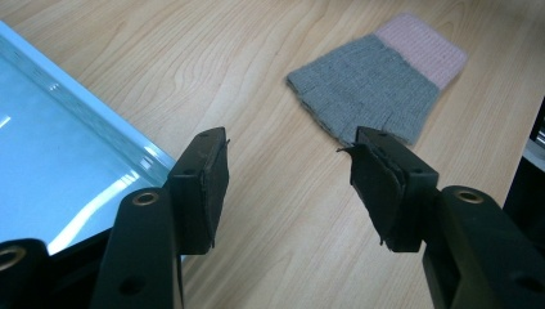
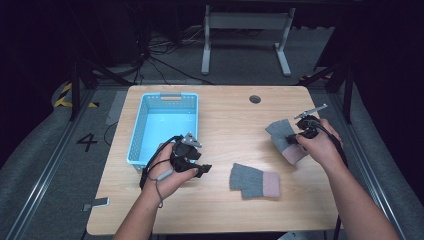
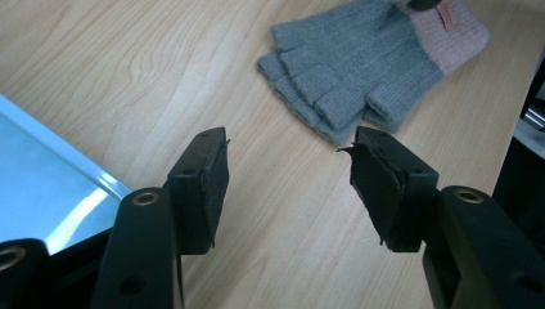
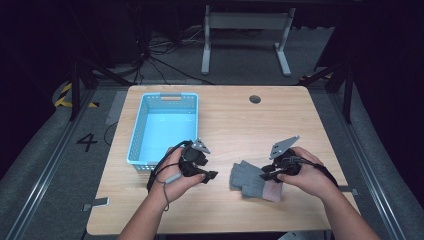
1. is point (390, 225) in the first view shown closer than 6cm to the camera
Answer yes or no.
no
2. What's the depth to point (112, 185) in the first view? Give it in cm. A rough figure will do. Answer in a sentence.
Measured from the camera, point (112, 185) in the first view is 19cm away.
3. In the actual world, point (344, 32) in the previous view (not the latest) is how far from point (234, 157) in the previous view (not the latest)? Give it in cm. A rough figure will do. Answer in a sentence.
Between point (344, 32) in the previous view (not the latest) and point (234, 157) in the previous view (not the latest), the distance is 14cm.
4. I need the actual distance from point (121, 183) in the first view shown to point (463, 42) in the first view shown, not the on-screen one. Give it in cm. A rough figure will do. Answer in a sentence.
As the crow flies, point (121, 183) in the first view shown to point (463, 42) in the first view shown is 35cm.
